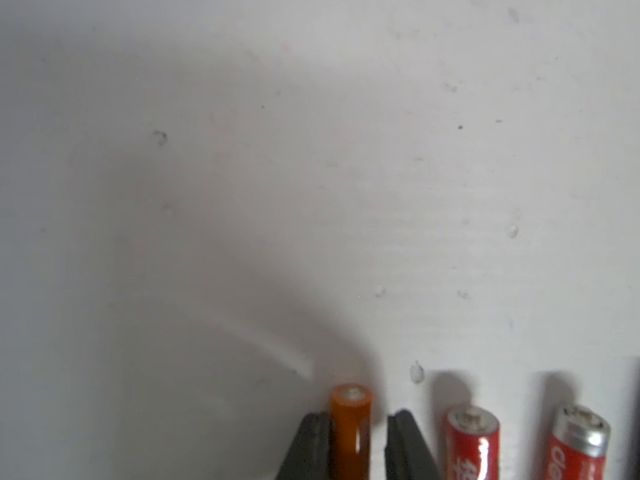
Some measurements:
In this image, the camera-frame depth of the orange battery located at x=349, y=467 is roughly 92 millimeters.
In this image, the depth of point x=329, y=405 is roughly 101 millimeters.
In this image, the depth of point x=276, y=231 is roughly 95 millimeters.
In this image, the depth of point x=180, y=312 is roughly 94 millimeters.
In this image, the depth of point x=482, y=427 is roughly 97 millimeters.
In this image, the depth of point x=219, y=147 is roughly 91 millimeters.
